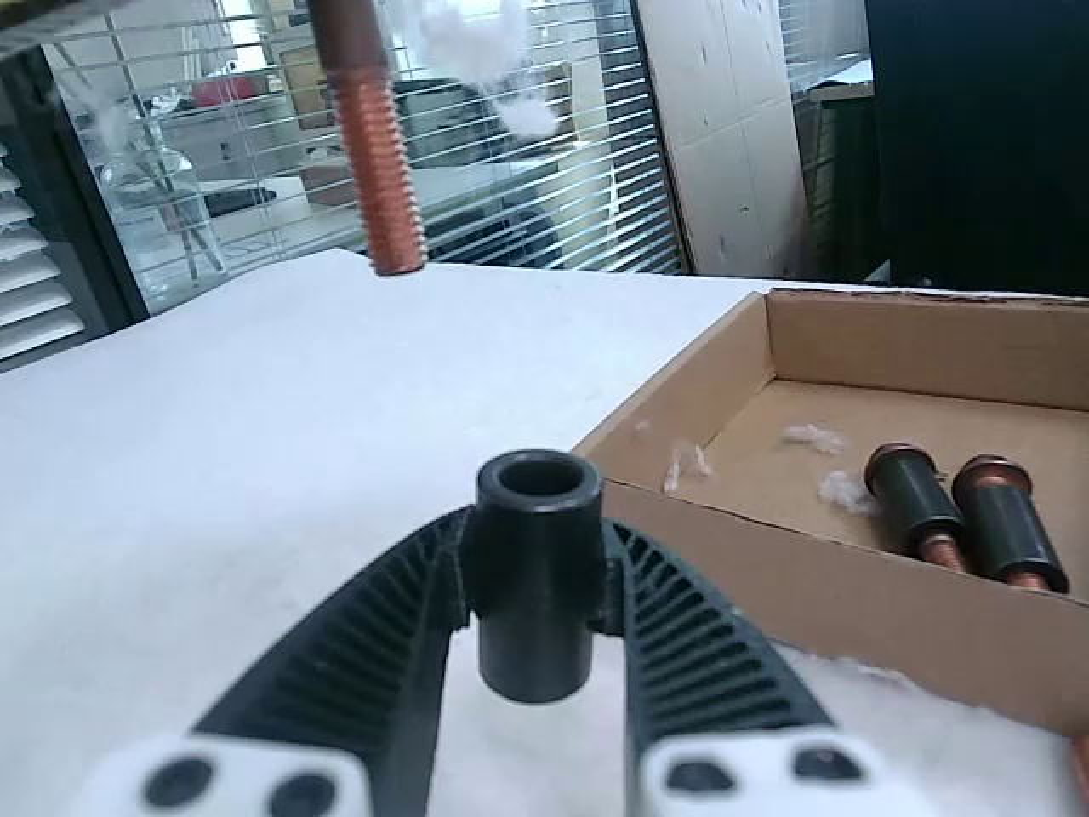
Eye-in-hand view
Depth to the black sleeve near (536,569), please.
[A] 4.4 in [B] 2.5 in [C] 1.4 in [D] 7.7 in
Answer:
[A]
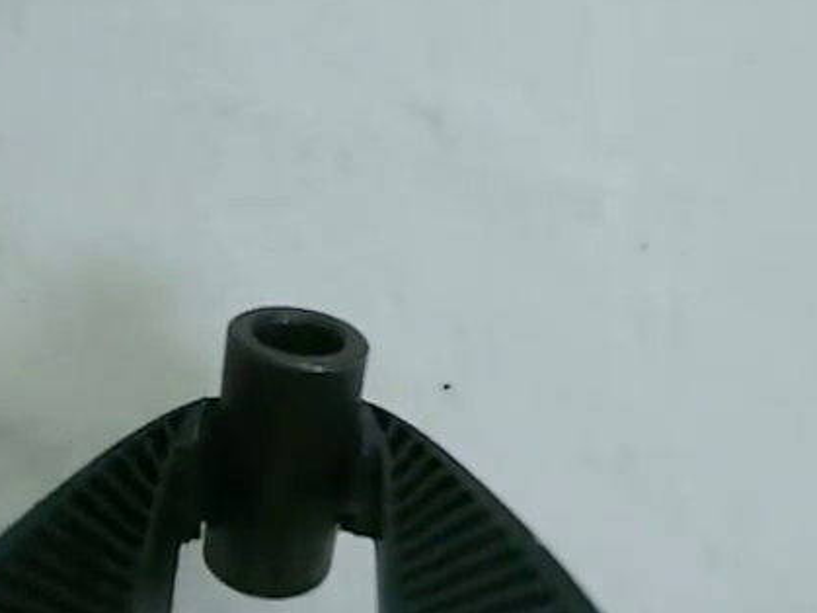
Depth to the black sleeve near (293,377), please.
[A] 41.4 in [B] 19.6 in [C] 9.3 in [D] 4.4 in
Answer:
[D]
